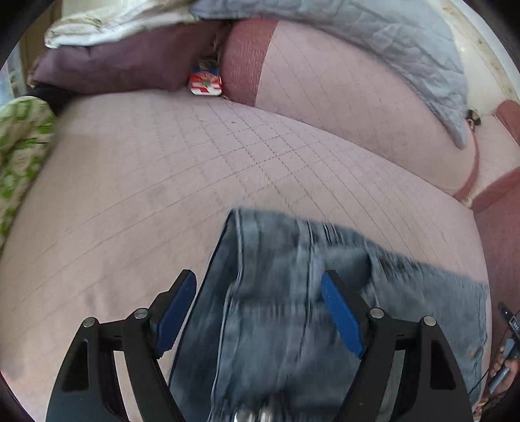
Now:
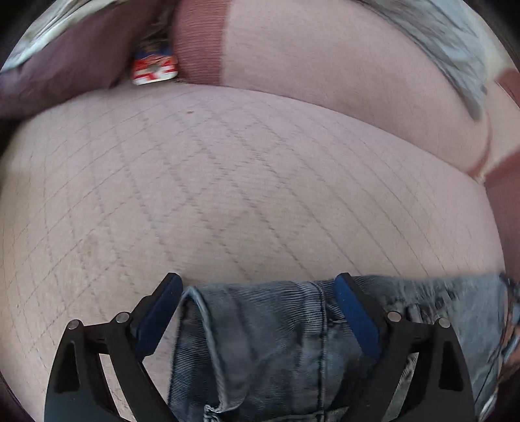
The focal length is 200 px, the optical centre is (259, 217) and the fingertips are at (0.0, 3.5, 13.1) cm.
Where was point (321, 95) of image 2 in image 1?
[328, 122]
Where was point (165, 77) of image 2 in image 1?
[214, 93]
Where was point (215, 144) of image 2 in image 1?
[251, 146]
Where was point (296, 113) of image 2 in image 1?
[306, 133]
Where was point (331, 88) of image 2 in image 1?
[336, 117]
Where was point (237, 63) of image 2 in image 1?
[267, 90]
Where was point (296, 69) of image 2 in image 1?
[311, 100]
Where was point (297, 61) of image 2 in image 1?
[312, 93]
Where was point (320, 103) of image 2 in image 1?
[326, 128]
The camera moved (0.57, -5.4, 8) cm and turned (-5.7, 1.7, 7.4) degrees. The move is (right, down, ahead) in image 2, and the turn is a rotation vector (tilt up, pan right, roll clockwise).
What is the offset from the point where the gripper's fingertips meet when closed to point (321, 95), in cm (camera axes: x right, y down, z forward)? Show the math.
Match in image 1: (328, 122)
Lens distortion: too large to triangulate
Estimated depth: about 23.8 cm
Right of the camera: about 9.0 cm
Down from the camera: about -17.5 cm
From the fingertips = (right, down, depth) - fingertips = (9.0, -17.5, 23.8) - (0.0, 3.5, 13.1) = (9.0, -21.0, 10.7) cm
Between the fingers? no
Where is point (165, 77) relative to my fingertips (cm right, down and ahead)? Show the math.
Match in image 1: (214, 93)
Lens distortion: too large to triangulate
Estimated depth: about 19.7 cm
Right of the camera: about -12.6 cm
Down from the camera: about -18.8 cm
From the fingertips = (right, down, depth) - fingertips = (-12.6, -18.8, 19.7) - (0.0, 3.5, 13.1) = (-12.6, -22.3, 6.6) cm
Between the fingers? no
